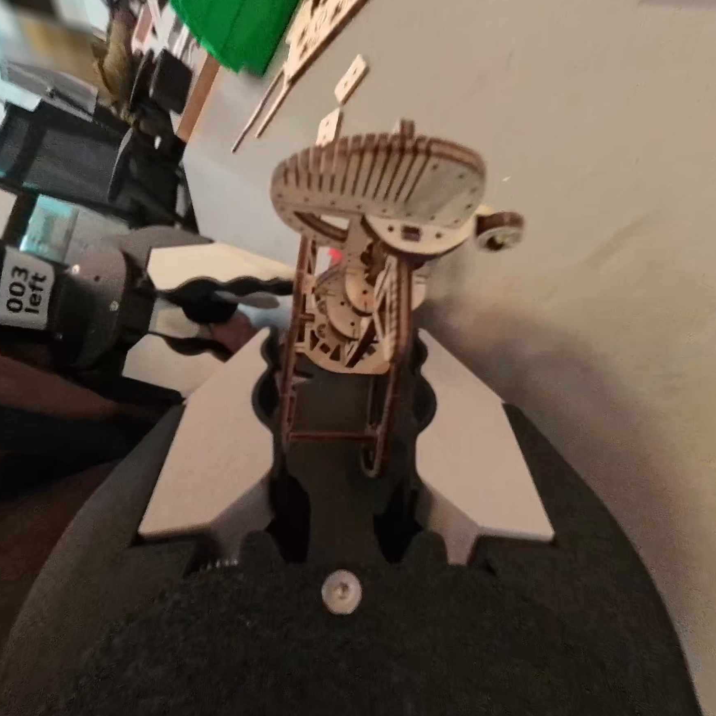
Roughly how far is the green bin at pixel (236, 10) from point (226, 19) in the actual scene? I need it in cm.
=> Approximately 1.5 cm.
distance from camera to the ribbed wing at pixel (380, 184)? I need it in cm.
=> Approximately 8.1 cm.
camera to the wooden parts sheet at pixel (329, 5) distance pls
I need it in cm.
=> Approximately 31.8 cm.
Is point (113, 510) further away from the camera than point (165, 296)? Reply YES or NO.
=> NO.
Give the depth of the green bin at pixel (236, 10) relative to the camera. I need it in cm.
=> Approximately 37.6 cm.
In this picture, how far from the camera is point (620, 84)? I need it in cm.
=> Approximately 12.9 cm.
